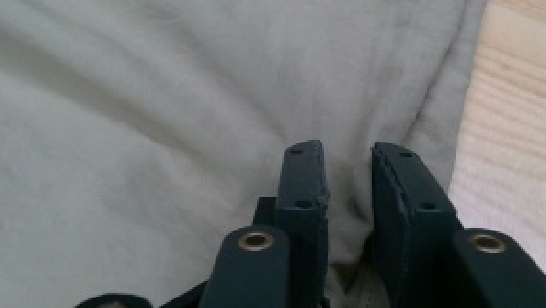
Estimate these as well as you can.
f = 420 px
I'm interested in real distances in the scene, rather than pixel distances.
Work out how far the spot at pixel column 182, row 146 is from the spot at pixel column 91, row 85. Roughly is fine. Tell me briefly. About 34 mm, straight-line.
Work out how far the spot at pixel column 535, row 35 is from the spot at pixel column 274, row 266. Roughly is fine. Tell me briefly. About 132 mm, straight-line.
Work out how far the spot at pixel column 401, row 142 is from the spot at pixel column 45, row 73. Roughly is fine. Tell me briefly. About 99 mm, straight-line.
Is the spot at pixel column 182, row 146 located more distant from the camera compared to the spot at pixel column 535, row 35? True or false? False
How far away from the viewer does the spot at pixel column 274, row 266 sit? Roughly is fine. Tell me briefly. About 63 mm.
Now determine: the spot at pixel column 91, row 85 or the spot at pixel column 263, row 243, which is farther from the camera? Tell me briefly. I'd go with the spot at pixel column 91, row 85.
